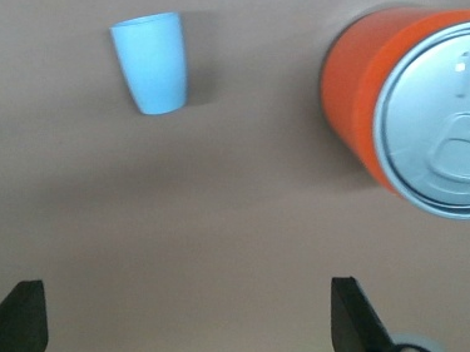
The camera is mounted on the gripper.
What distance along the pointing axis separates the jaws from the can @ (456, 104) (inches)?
about 9.4 in
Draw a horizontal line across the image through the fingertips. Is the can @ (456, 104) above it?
yes
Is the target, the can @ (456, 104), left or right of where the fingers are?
right
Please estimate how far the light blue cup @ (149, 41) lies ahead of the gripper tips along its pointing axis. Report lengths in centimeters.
about 36.9 cm
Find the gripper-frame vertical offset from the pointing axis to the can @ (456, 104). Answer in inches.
up 1.4 in
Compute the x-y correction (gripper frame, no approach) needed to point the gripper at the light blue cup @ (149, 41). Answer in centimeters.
left 6.2 cm; up 9.0 cm
